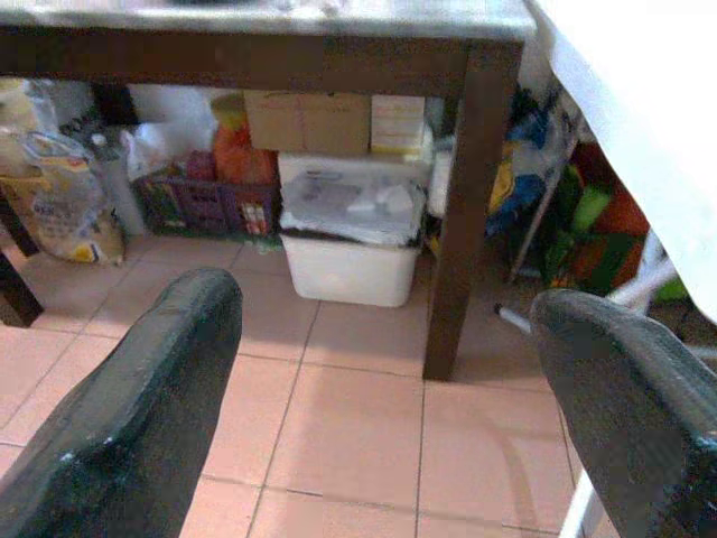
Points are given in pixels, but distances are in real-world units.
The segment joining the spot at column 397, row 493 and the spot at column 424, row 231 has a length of 576 millimeters.
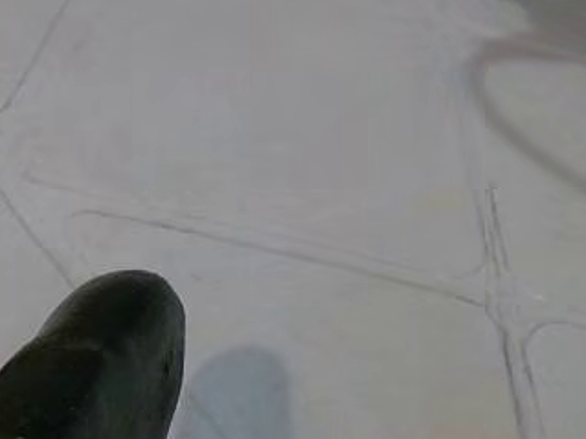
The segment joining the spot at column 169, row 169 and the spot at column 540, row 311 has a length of 87 millimeters.
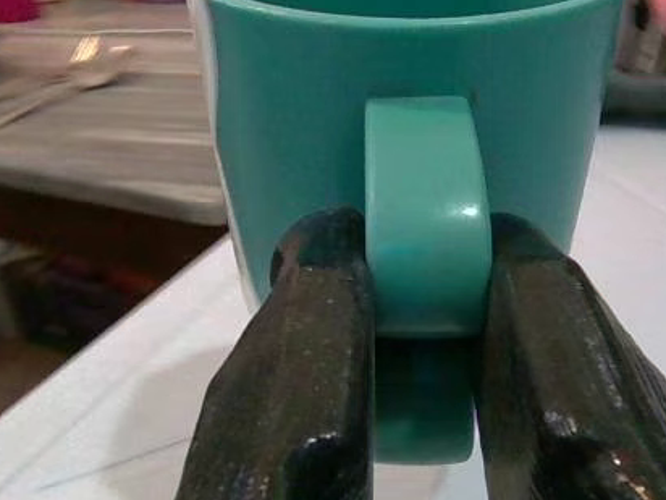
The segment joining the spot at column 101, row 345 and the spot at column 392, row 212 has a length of 213 millimeters.
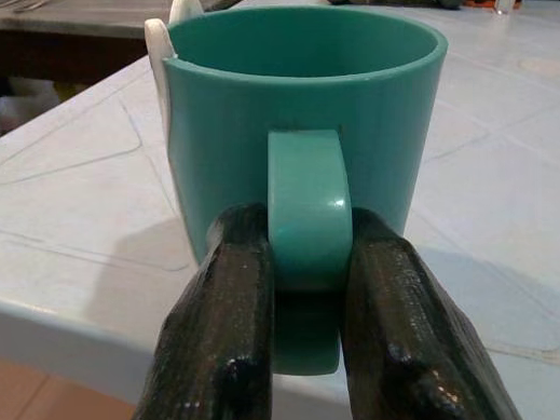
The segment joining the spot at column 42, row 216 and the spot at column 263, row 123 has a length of 165 millimeters.
